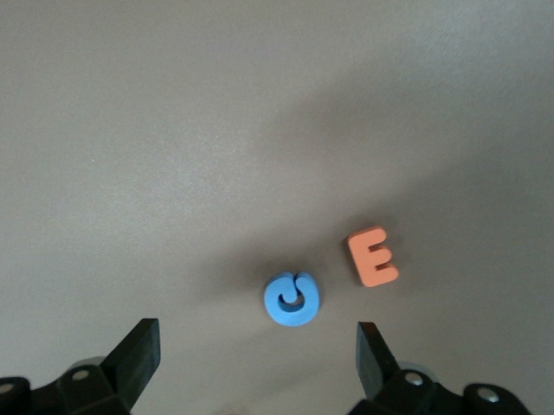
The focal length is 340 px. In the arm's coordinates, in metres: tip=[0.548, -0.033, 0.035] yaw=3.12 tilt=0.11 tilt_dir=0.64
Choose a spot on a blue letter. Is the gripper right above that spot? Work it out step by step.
Blue letter: at (293, 298)
Where the gripper would land: (267, 307)
Error right in the picture ~ 0.016 m
Error up in the picture ~ 0.005 m
Picture right, in the arm's axes = (cos(yaw), sin(yaw)) = (cos(3.12), sin(3.12)) = (-1.000, 0.022)
Picture up, in the arm's axes = (-sin(yaw), cos(yaw)) = (-0.022, -1.000)
Move = error right * picture right + error up * picture up = 0.016 * (-1.000, 0.022) + 0.005 * (-0.022, -1.000) = (-0.016, -0.005) m
Target = tip + move = (0.548, -0.033) + (-0.016, -0.005) = (0.532, -0.038) m
Distance to move = sqrt((-0.016)**2 + (-0.005)**2) = 0.017 m
Lined up (within 0.02 m)? 0.017 < 0.02, so yes
